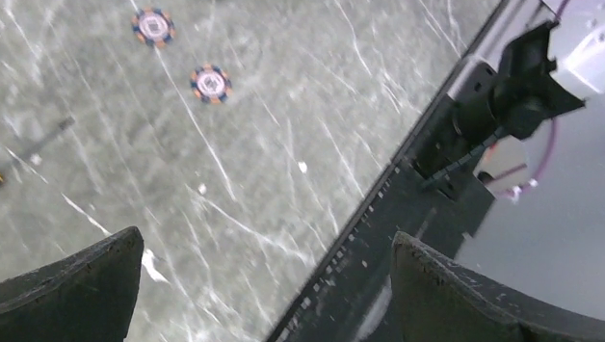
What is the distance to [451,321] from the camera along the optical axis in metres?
0.095

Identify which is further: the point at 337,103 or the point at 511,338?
the point at 337,103

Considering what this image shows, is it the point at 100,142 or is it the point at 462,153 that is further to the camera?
the point at 462,153

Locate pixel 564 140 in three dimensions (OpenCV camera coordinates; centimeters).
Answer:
(36.3, -4.2, 59.4)

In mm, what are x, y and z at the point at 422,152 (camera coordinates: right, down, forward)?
(138, -21, 490)

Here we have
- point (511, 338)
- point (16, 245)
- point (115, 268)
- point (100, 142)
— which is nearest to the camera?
point (511, 338)

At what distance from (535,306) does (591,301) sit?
1.855 ft

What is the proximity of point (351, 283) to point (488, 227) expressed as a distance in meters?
0.197

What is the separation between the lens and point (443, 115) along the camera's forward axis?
0.519 metres

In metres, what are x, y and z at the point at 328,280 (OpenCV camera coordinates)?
(0.025, 0.109, 0.409)

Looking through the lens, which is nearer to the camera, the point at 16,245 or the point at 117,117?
the point at 16,245

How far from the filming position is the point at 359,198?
17.68 inches

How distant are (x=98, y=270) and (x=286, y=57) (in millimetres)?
388

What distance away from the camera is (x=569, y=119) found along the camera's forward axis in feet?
2.001

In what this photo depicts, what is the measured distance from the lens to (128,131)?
14.86 inches

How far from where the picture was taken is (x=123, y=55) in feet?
1.298

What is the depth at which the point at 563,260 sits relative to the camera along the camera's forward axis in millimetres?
531

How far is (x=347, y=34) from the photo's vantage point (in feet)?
1.657

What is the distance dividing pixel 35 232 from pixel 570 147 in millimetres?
655

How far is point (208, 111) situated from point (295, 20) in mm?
157

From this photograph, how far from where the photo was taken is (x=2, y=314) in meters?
0.071

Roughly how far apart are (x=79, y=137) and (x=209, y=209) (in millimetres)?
131

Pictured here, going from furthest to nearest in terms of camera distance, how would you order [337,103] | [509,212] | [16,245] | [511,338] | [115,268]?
[509,212], [337,103], [16,245], [115,268], [511,338]
